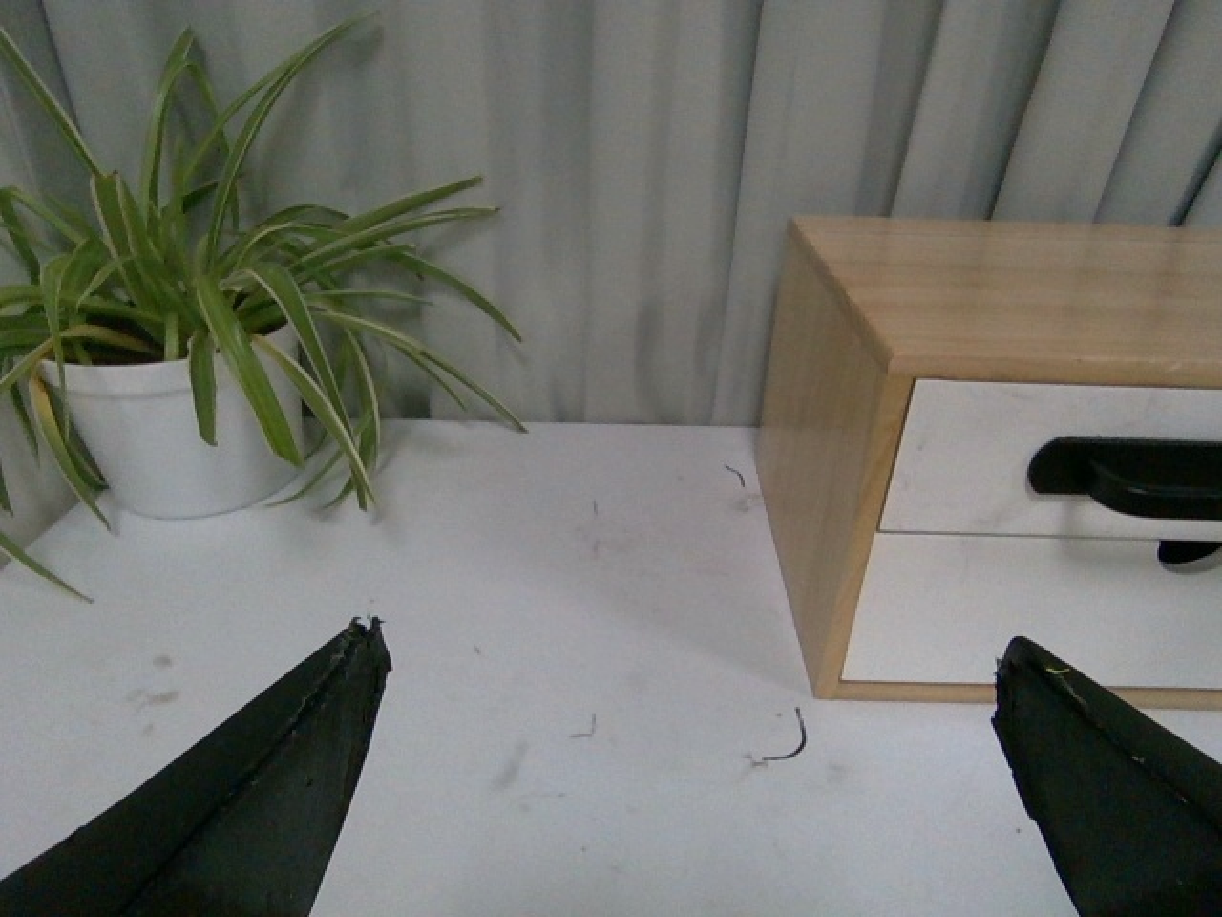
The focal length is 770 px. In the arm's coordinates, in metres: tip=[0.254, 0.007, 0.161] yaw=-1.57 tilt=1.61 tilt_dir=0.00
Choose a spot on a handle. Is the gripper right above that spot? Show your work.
Handle: pixel (1156, 478)
Going straight down, the gripper lands: below the image
Gap right in the image ≈ 0.237 m
Gap up in the image ≈ 0.214 m
Image right, in the arm's axes = (cos(yaw), sin(yaw)) = (cos(-1.57), sin(-1.57)) = (0.001, -1.000)
Image up, in the arm's axes = (-sin(yaw), cos(yaw)) = (1.000, 0.001)
Move = gap right * image right + gap up * image up = 0.237 * (0.001, -1.000) + 0.214 * (1.000, 0.001) = (0.214, -0.237) m
New position = tip + move = (0.254, 0.007) + (0.214, -0.237) = (0.468, -0.230) m
Length of the move = sqrt(0.214^2 + (-0.237)^2) = 0.319 m
Lined up (within 0.02 m)? 0.319 >= 0.02, so no
